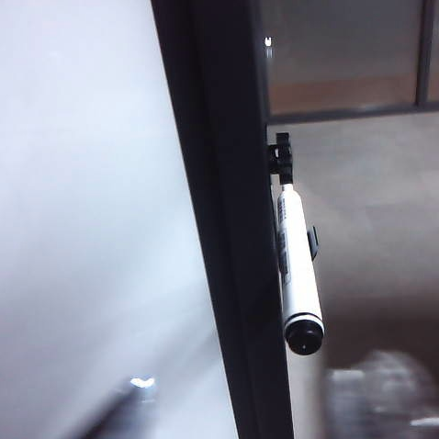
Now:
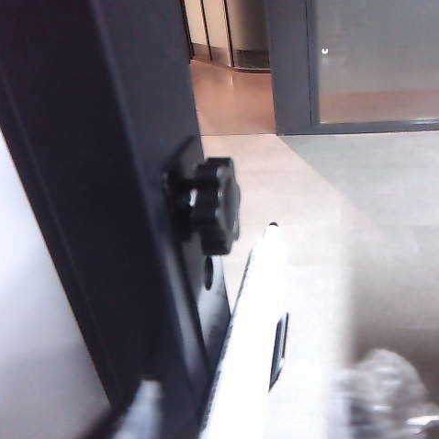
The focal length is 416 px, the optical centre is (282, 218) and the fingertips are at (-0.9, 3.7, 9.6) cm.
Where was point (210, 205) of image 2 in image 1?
[289, 156]
